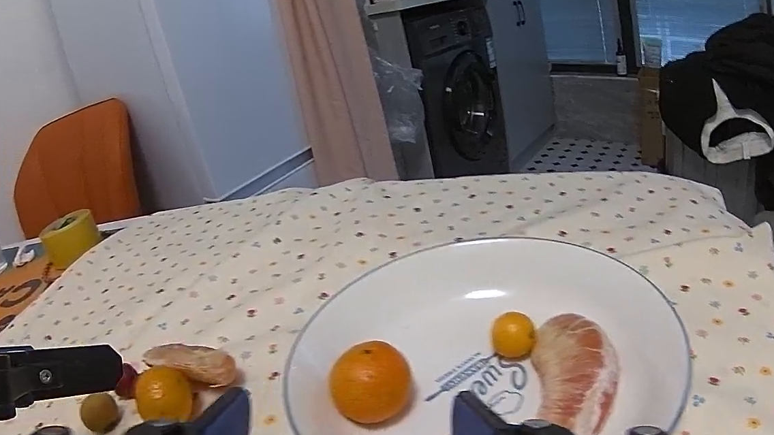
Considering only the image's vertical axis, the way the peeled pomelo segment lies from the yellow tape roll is down.
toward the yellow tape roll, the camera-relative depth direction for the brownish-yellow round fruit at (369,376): farther
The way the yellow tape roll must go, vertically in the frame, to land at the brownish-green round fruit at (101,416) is down.
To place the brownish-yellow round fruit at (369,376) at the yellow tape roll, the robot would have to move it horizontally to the left in the image.
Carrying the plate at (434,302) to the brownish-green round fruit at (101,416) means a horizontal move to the left in the frame.
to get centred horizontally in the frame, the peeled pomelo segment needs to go left.
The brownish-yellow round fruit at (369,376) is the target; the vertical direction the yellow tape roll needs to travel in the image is down.
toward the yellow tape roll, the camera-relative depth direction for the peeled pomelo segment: farther
